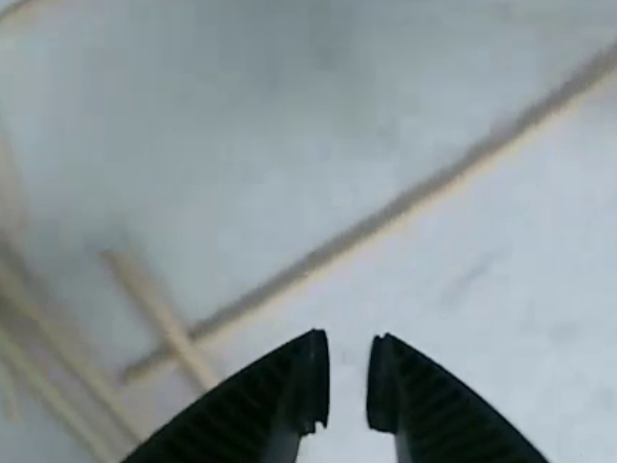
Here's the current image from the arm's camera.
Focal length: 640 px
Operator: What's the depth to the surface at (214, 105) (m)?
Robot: approx. 0.197 meters
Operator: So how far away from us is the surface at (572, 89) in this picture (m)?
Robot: approx. 0.199 meters
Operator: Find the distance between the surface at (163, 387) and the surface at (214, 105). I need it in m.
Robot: approx. 0.087 meters
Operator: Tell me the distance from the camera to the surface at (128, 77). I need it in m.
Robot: approx. 0.196 meters
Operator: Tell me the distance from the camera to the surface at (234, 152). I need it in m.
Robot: approx. 0.197 meters
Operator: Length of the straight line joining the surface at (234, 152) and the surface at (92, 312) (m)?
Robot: approx. 0.064 meters
